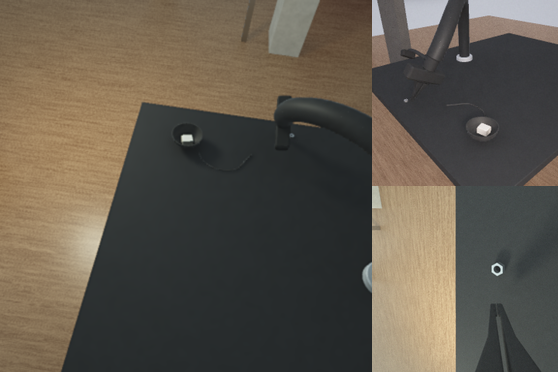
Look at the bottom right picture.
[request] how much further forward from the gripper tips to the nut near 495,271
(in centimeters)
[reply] 2.3 centimeters or so.
